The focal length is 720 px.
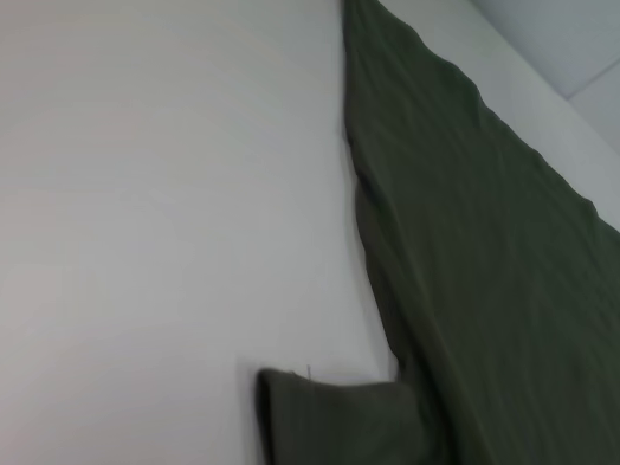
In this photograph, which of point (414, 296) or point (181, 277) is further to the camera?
point (414, 296)

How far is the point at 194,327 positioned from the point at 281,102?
173 mm

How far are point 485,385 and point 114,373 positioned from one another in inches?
8.48

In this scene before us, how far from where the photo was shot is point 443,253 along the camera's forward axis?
1.374 feet

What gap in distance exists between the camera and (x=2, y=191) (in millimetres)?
206

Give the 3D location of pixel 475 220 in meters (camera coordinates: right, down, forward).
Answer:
(0.110, -0.008, 0.488)

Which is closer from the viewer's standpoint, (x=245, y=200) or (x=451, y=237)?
(x=245, y=200)

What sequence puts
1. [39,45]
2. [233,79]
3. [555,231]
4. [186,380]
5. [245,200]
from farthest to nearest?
[555,231], [233,79], [245,200], [39,45], [186,380]

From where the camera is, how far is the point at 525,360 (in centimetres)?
41.5

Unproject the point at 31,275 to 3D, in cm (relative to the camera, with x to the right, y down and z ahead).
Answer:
(-7.7, 1.2, 19.7)

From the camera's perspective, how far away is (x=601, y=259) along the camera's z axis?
663mm

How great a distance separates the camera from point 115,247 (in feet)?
0.745

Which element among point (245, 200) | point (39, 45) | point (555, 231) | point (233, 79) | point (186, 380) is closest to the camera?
point (186, 380)

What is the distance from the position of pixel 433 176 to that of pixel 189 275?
26.7 centimetres

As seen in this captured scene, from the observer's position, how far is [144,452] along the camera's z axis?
0.635 ft

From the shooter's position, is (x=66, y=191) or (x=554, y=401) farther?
(x=554, y=401)

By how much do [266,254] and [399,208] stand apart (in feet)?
0.455

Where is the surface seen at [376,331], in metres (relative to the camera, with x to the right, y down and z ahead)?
(0.029, 0.044, 0.318)

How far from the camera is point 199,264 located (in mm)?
253

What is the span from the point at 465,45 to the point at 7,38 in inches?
23.39

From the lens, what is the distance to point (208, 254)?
0.854 ft

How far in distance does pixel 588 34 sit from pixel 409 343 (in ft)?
2.559

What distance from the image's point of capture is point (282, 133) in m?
0.357
